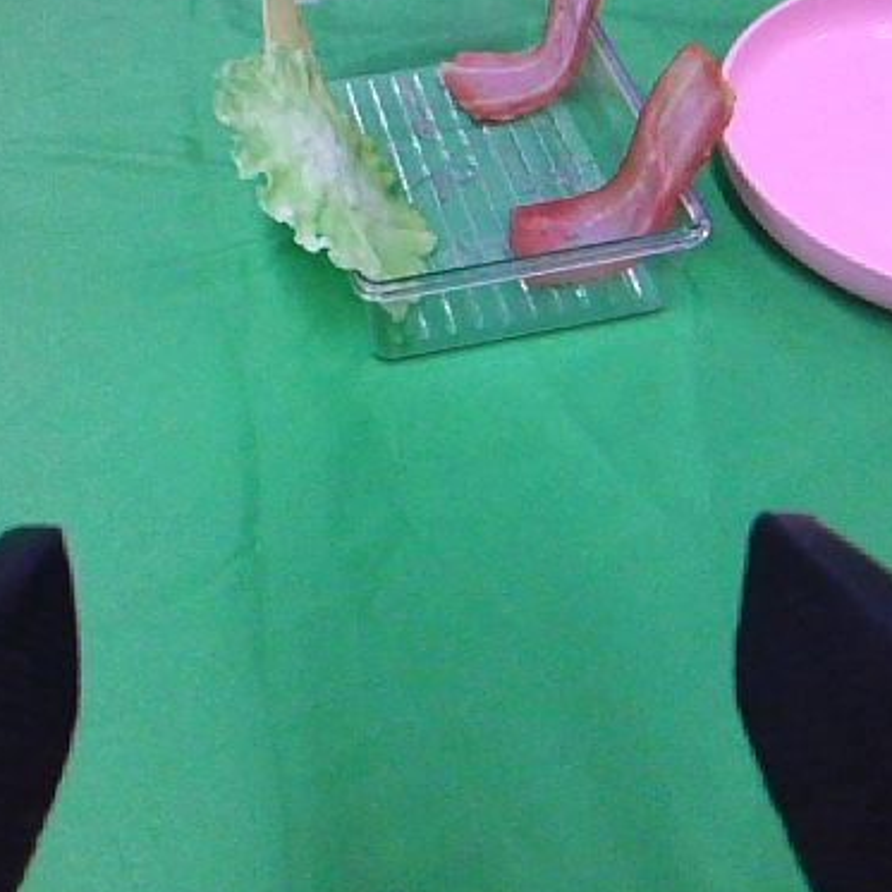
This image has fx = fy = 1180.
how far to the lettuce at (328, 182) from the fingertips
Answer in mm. roughly 320mm
